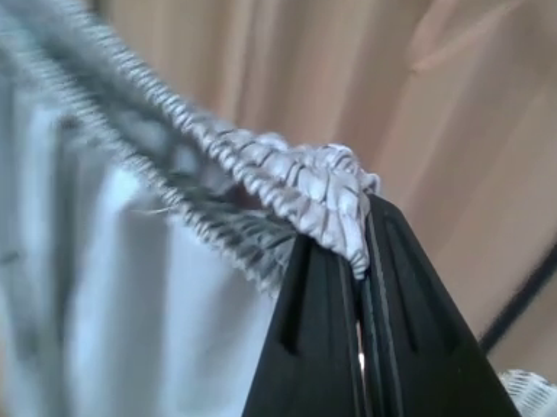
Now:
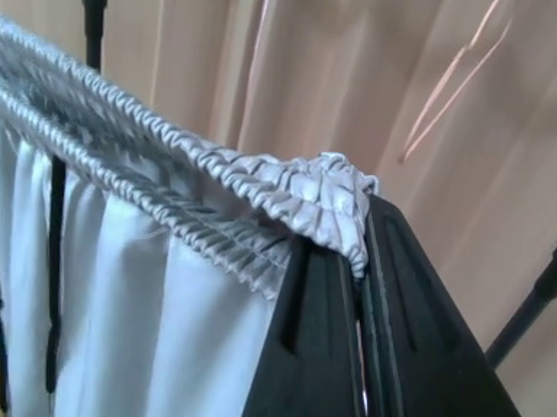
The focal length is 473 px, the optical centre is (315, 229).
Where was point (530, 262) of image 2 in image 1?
[551, 217]
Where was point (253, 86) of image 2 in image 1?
[263, 38]
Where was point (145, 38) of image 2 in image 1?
out of view
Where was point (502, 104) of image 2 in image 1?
[525, 50]
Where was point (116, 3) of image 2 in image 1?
out of view
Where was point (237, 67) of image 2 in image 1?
[246, 19]
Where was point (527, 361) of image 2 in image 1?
[546, 319]
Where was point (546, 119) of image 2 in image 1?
out of view
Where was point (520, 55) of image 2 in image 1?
out of view
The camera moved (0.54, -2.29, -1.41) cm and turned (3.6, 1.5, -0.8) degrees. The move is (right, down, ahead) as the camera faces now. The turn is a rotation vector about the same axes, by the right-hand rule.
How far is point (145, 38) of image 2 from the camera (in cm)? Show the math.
Same point in image 1: out of view, so can't triangulate
Depth by eye ≈ 90.0 cm
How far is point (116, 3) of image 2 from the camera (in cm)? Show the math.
Same point in image 1: out of view, so can't triangulate
Depth by eye ≈ 92.9 cm
